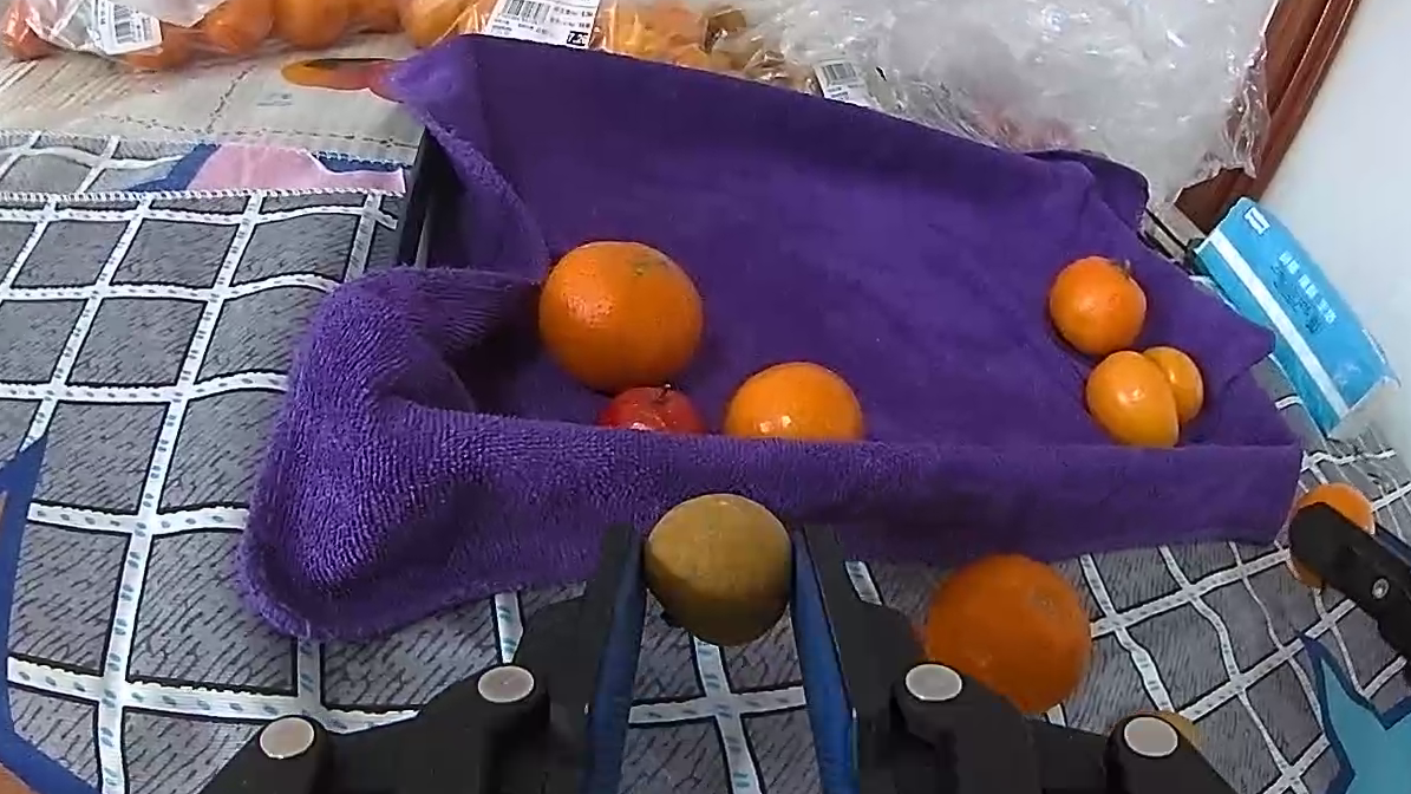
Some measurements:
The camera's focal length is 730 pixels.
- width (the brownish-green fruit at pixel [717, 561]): 0.023 m
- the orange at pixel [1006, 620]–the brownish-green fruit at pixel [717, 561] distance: 0.072 m
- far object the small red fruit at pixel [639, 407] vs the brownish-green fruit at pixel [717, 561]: The small red fruit
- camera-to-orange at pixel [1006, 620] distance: 0.137 m
